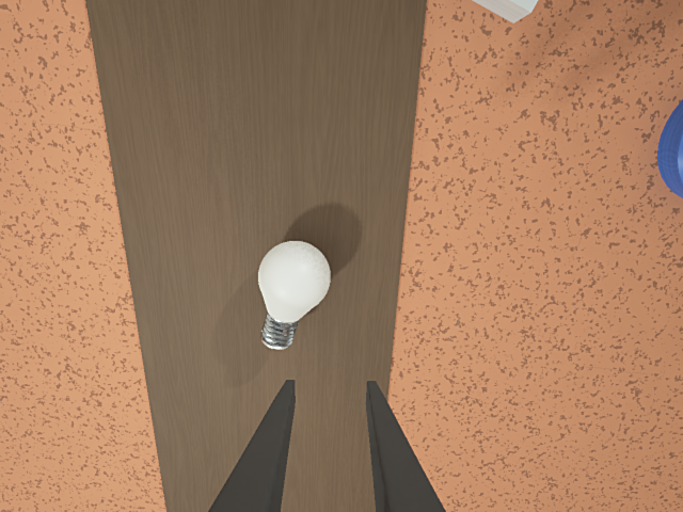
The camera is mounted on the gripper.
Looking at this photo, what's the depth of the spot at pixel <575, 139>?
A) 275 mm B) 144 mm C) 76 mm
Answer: A)
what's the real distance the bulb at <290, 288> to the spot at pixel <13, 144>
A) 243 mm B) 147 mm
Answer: A)
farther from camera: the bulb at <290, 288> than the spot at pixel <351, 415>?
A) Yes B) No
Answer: B)
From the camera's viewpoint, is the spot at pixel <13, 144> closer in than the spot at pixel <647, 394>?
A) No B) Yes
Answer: B)
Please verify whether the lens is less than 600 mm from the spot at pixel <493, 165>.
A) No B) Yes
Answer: B)
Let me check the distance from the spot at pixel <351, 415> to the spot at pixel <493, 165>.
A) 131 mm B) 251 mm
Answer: B)
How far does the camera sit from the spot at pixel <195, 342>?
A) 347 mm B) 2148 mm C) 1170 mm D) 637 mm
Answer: A)
